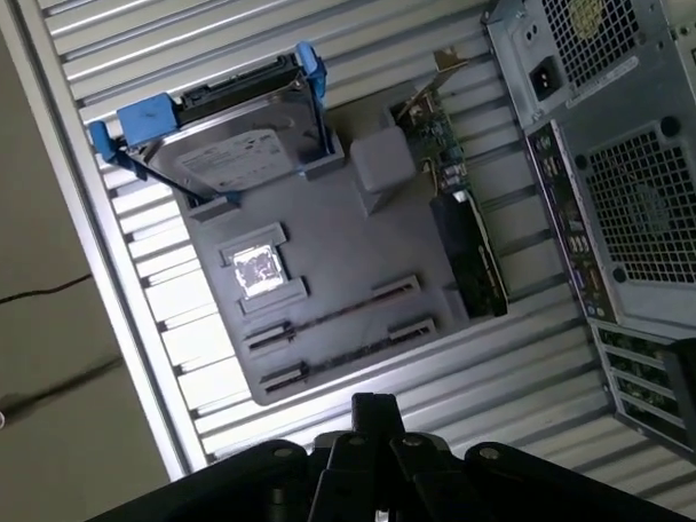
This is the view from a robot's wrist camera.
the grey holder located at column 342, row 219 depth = 15 in
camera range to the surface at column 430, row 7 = 15 in
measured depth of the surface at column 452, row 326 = 15 in
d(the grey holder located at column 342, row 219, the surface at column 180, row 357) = 7 in
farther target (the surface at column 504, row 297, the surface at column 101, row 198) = the surface at column 101, row 198
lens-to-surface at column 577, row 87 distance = 12 in
